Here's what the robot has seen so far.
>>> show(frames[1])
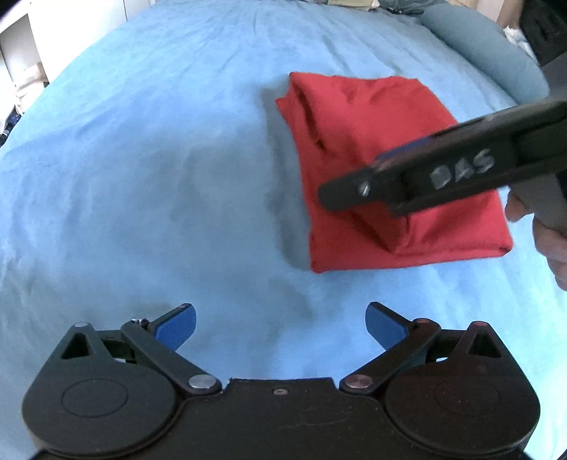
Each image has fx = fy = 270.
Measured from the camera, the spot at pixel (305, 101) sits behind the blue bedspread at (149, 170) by 1.9 in.
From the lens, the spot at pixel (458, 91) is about 15.0 in away.
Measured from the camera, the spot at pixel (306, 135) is 9.0 in away.
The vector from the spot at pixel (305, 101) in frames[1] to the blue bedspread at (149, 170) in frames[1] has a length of 6.9 in.
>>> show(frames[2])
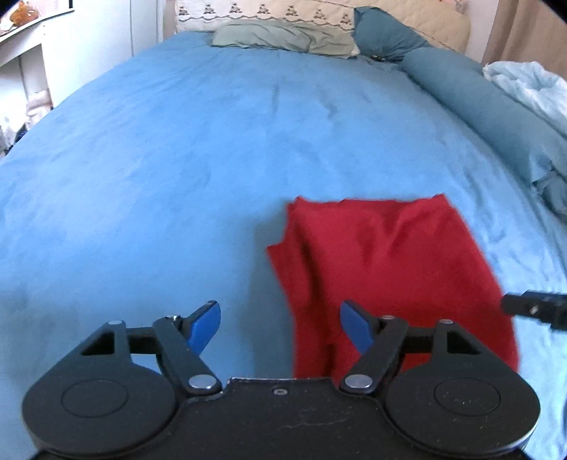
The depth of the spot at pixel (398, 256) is 9.1 in.
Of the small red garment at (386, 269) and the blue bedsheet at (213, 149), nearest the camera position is the small red garment.
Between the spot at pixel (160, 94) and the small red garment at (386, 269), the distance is 22.0 in.
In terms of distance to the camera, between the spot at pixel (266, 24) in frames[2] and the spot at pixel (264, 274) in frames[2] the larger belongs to the spot at pixel (266, 24) in frames[2].
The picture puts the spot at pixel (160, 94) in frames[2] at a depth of 18.1 in.
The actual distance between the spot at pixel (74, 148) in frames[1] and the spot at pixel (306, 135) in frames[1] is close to 10.1 in.
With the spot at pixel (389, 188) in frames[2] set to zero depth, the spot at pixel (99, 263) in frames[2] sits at -4.8 in.
